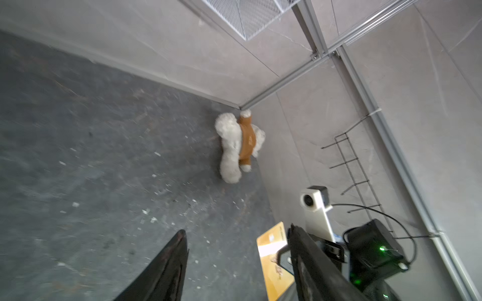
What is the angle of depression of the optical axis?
About 33°
